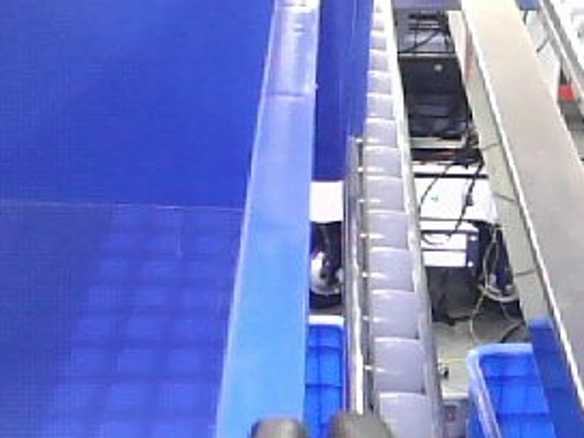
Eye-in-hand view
how far the surface at x=106, y=290 from the surface at x=357, y=104
(in millimeters) Return JSON. Answer: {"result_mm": 189}
What's farther from the viewpoint: the surface at x=28, y=258 or the surface at x=357, y=104? Return JSON. Answer: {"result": "surface at x=357, y=104"}
the depth at the surface at x=56, y=211 (millimeters)? Return JSON. Answer: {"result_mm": 524}
